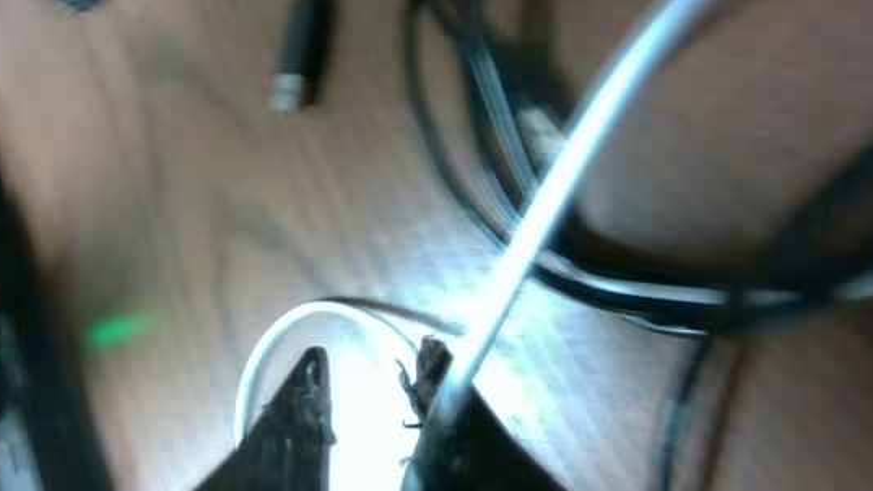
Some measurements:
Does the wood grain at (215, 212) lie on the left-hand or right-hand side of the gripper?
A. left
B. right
A
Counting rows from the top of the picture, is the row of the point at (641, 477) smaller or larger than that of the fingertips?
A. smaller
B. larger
B
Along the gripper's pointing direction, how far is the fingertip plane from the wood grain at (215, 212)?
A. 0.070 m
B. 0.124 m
B
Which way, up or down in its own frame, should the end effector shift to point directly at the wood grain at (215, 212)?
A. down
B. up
A
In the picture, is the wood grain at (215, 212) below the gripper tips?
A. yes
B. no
B
